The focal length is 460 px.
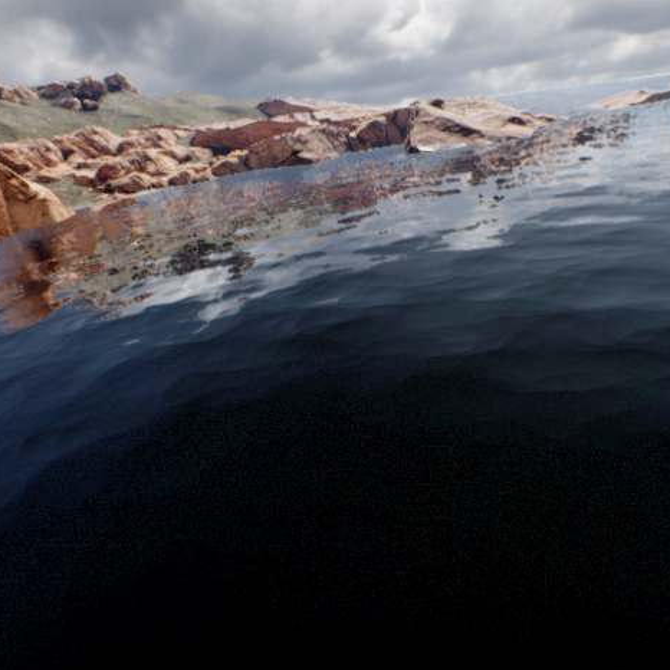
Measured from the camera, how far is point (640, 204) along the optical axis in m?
48.6

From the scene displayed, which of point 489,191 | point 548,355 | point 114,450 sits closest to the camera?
point 114,450

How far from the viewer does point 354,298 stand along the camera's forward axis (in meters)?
36.7

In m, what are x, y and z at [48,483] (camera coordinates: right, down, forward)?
(-13.22, 6.91, 21.61)

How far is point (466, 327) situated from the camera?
96.3ft

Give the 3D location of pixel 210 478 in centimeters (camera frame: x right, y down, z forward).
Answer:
(-545, 631, 2019)

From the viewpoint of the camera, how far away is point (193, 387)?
2771 cm

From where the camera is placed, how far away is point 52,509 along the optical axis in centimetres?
1998

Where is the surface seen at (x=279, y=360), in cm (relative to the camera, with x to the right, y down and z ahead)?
(-346, 163, 2923)

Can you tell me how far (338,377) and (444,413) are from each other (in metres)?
6.95

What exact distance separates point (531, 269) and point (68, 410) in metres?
33.9

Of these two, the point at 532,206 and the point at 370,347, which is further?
the point at 532,206

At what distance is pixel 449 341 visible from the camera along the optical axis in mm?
27948

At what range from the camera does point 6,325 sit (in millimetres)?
43285

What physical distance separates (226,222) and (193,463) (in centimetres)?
5663

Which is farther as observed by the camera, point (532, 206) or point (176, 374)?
point (532, 206)

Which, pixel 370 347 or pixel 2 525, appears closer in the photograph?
pixel 2 525

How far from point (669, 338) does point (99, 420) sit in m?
31.8

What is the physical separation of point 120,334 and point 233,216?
42769 millimetres

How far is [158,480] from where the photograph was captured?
20.6 m

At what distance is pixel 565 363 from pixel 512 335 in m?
4.09

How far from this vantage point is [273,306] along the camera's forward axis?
37.5 m

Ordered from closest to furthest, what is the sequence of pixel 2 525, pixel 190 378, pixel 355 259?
1. pixel 2 525
2. pixel 190 378
3. pixel 355 259
